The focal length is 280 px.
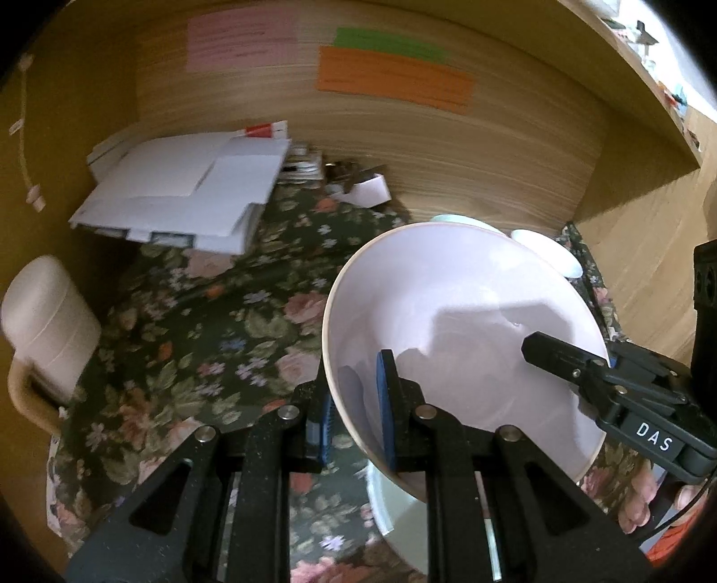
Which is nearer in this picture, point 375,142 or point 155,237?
point 155,237

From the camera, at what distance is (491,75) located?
0.26 metres

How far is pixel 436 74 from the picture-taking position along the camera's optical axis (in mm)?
264

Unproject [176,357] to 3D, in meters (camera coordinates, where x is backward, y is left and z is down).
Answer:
(-0.219, 0.177, 0.066)

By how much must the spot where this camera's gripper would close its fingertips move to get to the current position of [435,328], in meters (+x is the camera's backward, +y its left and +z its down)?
(-0.030, -0.047, -0.011)

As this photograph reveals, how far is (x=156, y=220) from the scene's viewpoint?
0.16 meters

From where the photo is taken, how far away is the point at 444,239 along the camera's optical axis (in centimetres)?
15.5

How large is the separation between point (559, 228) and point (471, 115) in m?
0.33

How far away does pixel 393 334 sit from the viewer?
150 millimetres

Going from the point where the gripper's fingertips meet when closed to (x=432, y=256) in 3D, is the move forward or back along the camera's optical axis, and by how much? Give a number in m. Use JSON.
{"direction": "forward", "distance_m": 0.026}

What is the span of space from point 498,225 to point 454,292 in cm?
36.3

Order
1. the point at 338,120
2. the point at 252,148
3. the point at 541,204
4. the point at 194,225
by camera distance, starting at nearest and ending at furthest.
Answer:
1. the point at 194,225
2. the point at 252,148
3. the point at 338,120
4. the point at 541,204

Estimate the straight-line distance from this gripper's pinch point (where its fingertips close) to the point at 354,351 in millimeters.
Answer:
12

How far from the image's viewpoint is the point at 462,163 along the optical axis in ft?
1.19

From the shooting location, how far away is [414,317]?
0.16 meters

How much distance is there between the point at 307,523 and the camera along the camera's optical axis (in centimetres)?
13.8

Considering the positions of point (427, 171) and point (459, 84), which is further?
point (427, 171)

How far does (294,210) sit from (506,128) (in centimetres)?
33.5

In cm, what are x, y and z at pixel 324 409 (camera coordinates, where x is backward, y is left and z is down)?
(-8.3, 1.1, 3.9)

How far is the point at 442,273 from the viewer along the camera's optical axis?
0.16 meters

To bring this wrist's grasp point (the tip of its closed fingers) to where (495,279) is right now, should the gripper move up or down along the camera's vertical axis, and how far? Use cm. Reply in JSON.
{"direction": "up", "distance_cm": 4.1}

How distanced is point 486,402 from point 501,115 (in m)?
0.38

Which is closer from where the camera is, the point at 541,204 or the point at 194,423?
the point at 194,423

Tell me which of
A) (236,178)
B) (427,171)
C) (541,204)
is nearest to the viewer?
(236,178)

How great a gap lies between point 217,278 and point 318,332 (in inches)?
4.91

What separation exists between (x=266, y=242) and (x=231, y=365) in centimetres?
12.3

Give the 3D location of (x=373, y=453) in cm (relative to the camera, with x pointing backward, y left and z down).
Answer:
(-7.7, -0.5, 5.3)
